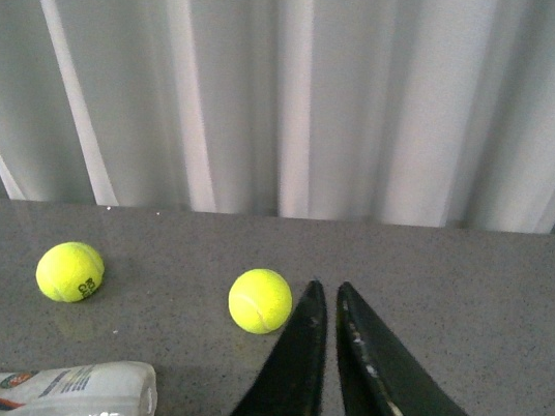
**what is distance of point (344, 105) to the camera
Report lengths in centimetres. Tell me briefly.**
Looks like 54.2 cm.

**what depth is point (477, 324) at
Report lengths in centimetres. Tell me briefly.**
46.3 cm.

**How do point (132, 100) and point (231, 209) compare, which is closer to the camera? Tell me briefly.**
Going with point (132, 100).

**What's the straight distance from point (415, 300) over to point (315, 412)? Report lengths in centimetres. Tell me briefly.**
Approximately 46.1 cm.

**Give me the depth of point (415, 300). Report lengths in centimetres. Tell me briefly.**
Looks like 49.4 cm.

